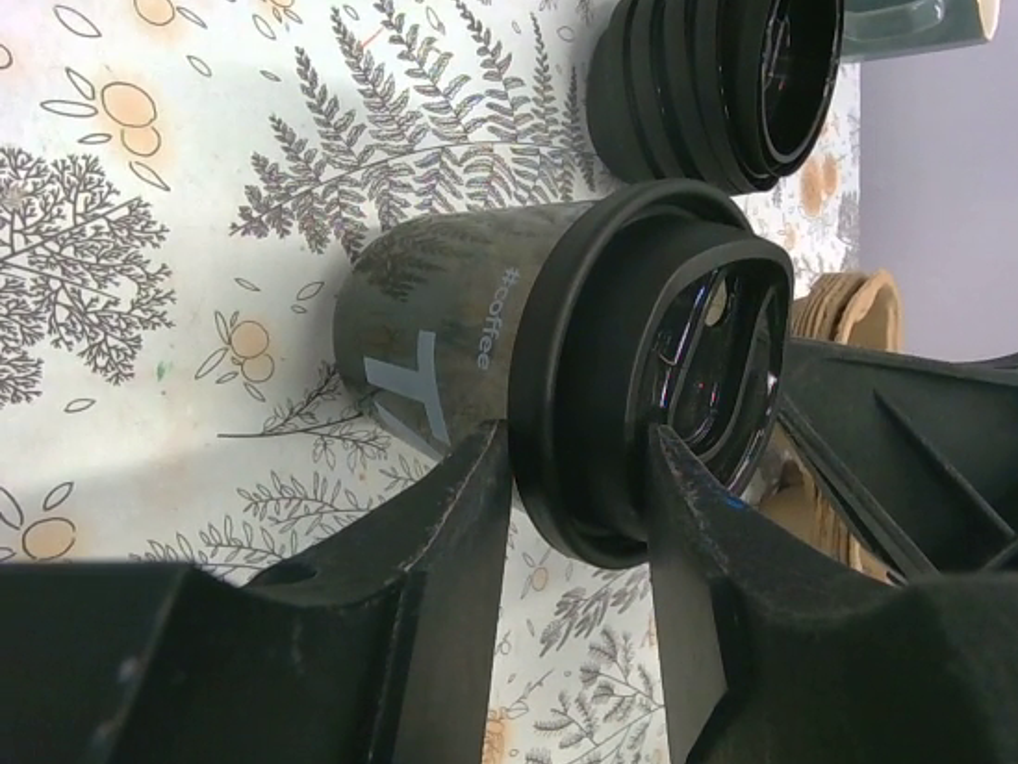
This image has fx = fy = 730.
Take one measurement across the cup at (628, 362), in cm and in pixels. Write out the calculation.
True size ≈ 10.9 cm
Opposite edges: (422, 217), (760, 455)
Size in pixels = √((760 − 422)² + (455 − 217)²) = 413 px
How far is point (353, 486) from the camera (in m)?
0.214
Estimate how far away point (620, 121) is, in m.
0.279
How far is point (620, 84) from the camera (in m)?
0.273
